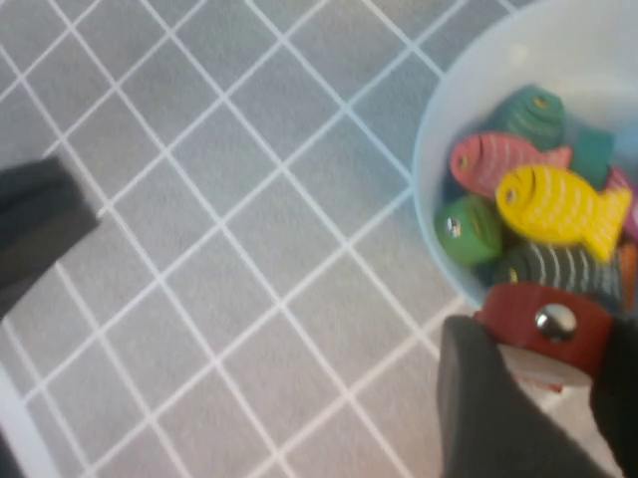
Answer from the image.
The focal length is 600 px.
[request] real length of the fish at column 560, row 211 (millimetres)? Reply in plain English.
[reply] Best guess, 42mm.
[request] narrower than 11mm, the fish at column 560, row 211? (yes/no)
[reply] no
[request] Could you estimate how far the fish at column 560, row 211 is from the camera (millimetres)? Reply in plain English.
[reply] Approximately 196mm.
